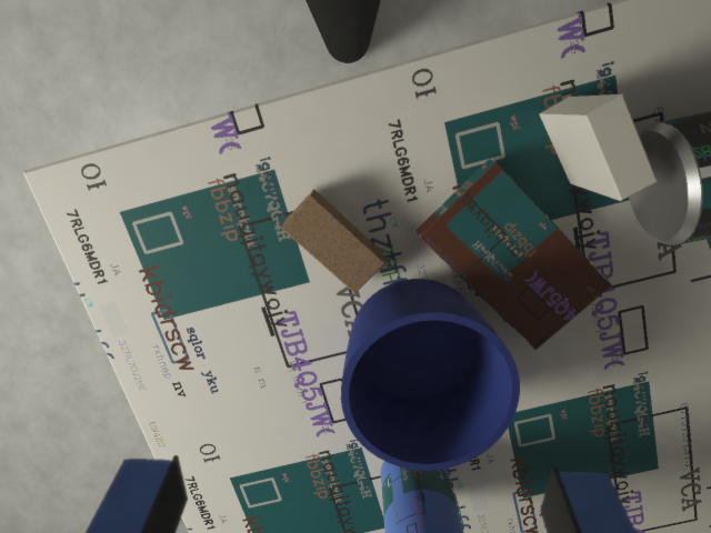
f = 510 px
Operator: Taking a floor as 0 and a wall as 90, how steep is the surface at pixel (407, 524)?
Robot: 90 deg
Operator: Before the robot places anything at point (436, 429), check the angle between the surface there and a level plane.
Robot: 86 deg
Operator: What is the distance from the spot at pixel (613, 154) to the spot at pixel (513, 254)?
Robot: 4 in
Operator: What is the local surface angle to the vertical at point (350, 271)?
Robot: 90 deg
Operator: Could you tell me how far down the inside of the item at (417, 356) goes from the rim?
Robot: 3 in
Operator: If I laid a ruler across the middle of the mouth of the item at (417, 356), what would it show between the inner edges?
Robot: 4 in
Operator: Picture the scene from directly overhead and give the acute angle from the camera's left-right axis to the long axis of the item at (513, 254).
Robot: 44 deg
